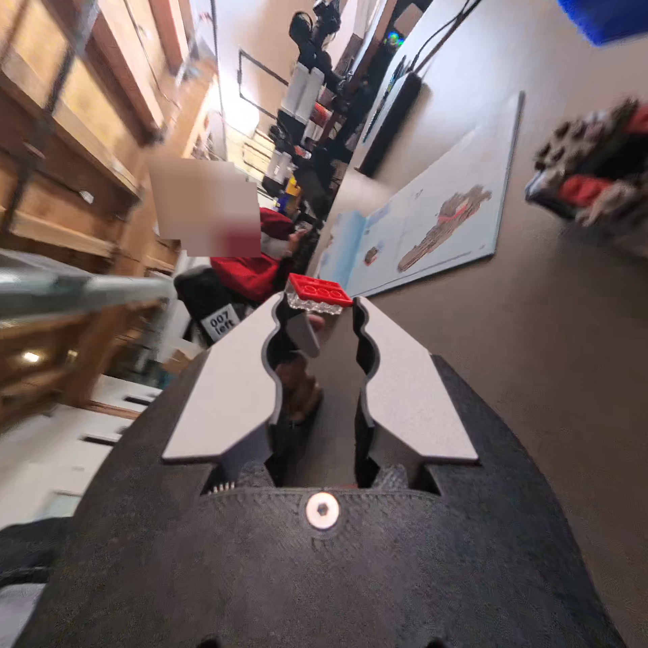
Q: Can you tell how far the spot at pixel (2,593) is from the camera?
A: About 0.247 metres
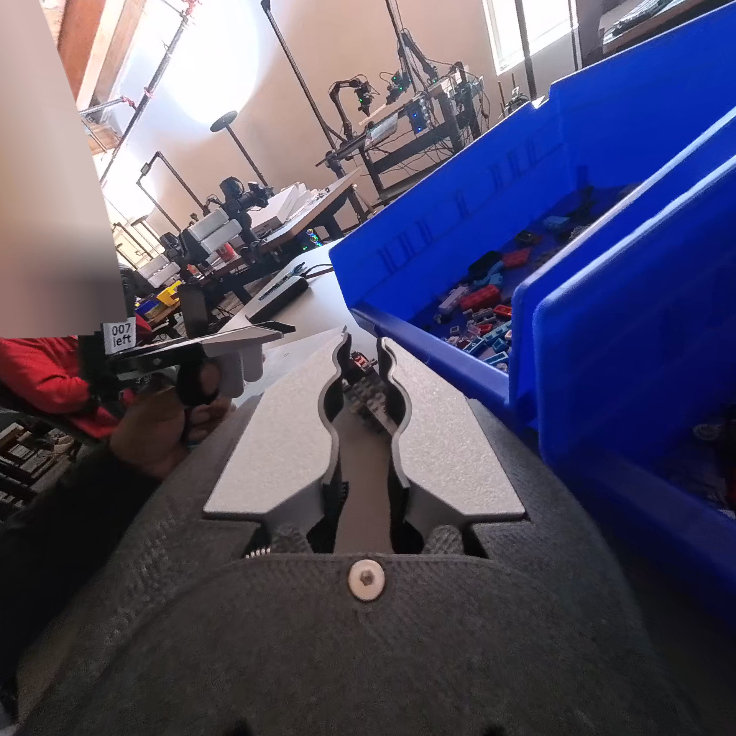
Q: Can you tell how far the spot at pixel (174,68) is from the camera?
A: About 3.813 metres
